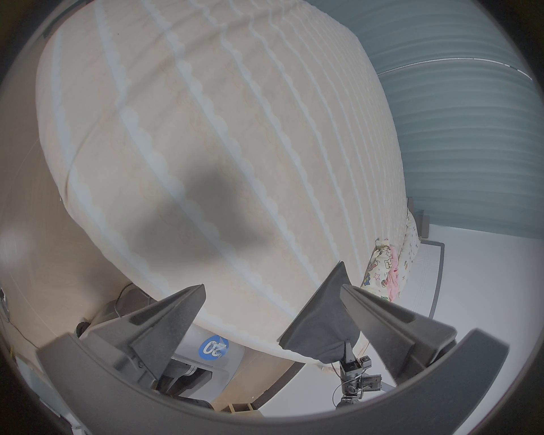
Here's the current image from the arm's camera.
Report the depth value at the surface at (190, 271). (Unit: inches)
Roughly 5.3 in from the viewpoint.
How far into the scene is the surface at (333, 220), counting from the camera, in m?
It's roughly 0.278 m from the lens.
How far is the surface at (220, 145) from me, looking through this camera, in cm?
The surface at (220, 145) sits about 14.1 cm away.
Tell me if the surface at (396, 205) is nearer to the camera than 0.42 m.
no
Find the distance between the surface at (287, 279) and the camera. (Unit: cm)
Approximately 21.6 cm.
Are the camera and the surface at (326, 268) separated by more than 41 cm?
no
